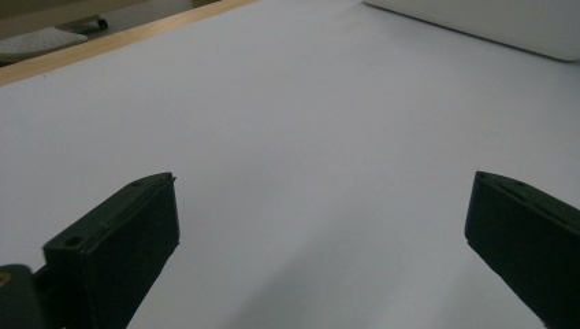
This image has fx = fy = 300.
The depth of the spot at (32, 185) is 19.3cm.
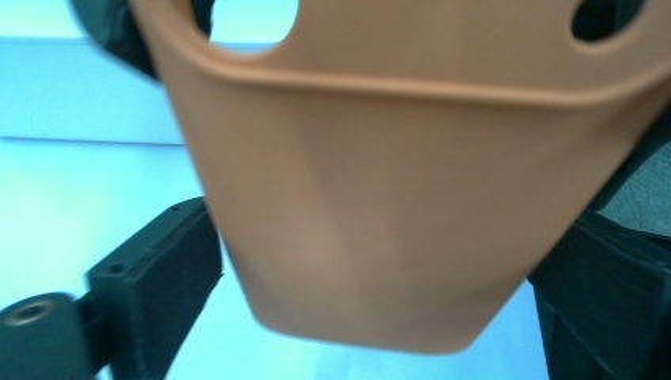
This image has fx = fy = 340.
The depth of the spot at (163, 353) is 7.0cm.
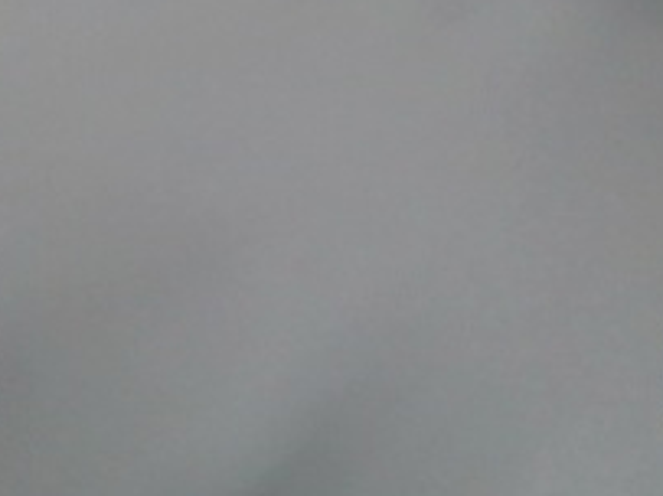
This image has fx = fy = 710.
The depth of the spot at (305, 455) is 17.1cm.
